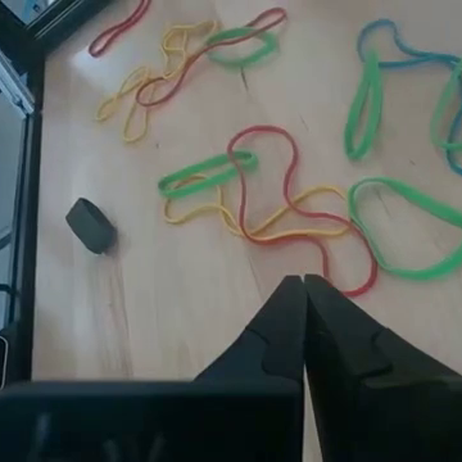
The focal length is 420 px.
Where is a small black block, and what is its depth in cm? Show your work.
Position in the image: (87, 220)
Endpoints: (79, 236), (103, 215)
Size in pixels = sqrt((103 - 79)^2 + (236 - 215)^2) = 32 px
Actual size ≈ 2.3 cm
Distance from the camera = focal length * actual size / size in pixels = 420 * 2.3 / 32 = 30.2 cm
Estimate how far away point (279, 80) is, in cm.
30.4
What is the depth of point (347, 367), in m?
0.07
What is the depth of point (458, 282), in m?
0.18
